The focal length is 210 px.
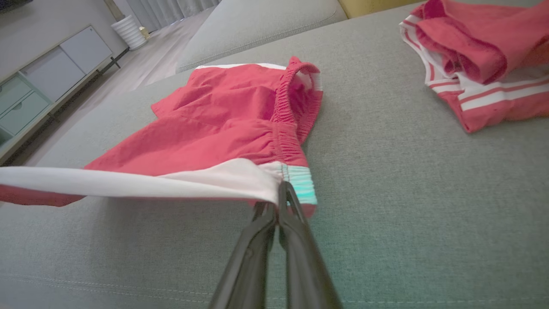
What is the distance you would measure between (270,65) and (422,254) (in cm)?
28.8

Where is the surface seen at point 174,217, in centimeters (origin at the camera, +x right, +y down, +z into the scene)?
(-10.7, 4.9, 22.5)

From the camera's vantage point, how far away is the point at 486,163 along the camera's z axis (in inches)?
6.18

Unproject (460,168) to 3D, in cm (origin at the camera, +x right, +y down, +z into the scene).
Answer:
(14.6, -0.2, 16.2)

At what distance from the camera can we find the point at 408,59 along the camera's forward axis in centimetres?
24.5

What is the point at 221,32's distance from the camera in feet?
2.154

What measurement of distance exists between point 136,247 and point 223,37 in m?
0.637

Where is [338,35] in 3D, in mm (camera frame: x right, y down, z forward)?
(103, -220, 338)

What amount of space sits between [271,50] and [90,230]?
1.279ft

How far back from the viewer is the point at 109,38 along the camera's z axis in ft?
8.993

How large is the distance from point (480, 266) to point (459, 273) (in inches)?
0.54

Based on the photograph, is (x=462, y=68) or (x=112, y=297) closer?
(x=462, y=68)

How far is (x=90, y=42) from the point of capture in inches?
83.91

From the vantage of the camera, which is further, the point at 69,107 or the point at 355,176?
the point at 69,107

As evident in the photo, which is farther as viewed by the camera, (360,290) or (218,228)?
(218,228)

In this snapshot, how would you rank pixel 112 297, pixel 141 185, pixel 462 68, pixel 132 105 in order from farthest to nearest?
1. pixel 132 105
2. pixel 112 297
3. pixel 462 68
4. pixel 141 185

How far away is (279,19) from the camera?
0.583 meters

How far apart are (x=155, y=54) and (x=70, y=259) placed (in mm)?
2785

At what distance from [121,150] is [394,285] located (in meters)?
0.293

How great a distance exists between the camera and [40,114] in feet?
5.600

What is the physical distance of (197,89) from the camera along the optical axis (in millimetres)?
311

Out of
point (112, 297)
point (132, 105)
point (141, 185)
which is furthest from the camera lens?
point (132, 105)

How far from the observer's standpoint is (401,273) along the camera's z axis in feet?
0.472
